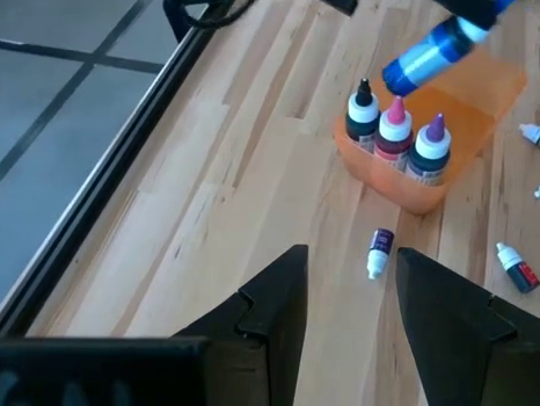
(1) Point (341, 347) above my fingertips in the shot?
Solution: No
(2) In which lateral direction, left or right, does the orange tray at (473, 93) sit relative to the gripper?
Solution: Right
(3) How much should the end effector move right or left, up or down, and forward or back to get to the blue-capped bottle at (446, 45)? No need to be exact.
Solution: Right: 83 millimeters, up: 69 millimeters, forward: 215 millimeters
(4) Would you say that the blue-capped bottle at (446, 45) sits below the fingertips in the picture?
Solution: No
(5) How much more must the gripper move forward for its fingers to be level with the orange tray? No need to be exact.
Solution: Approx. 373 millimeters
